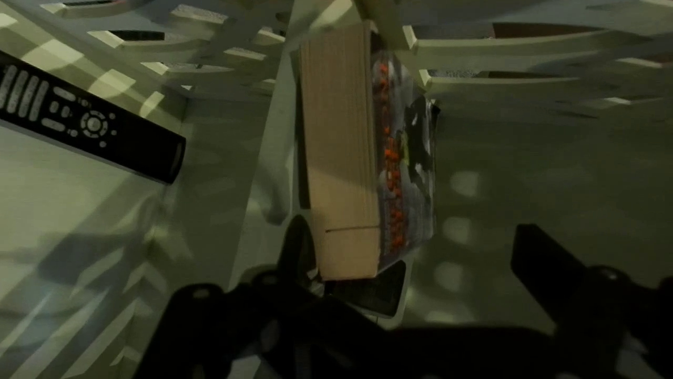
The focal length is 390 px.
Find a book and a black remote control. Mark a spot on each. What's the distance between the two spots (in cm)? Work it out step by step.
Book: at (370, 116), depth ≈ 16.4 cm
Black remote control: at (48, 107), depth ≈ 33.8 cm
Offset in the image plane ≈ 27.1 cm
Depth offset = 33.8 − 16.4 = 17.4 cm
Total distance = √(offset in the image plane² + depth offset²) = √(27.1² + 17.4²) = 32.2 cm
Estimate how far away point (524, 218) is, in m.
0.331
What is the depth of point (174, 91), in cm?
48.1
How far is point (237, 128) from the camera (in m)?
0.466
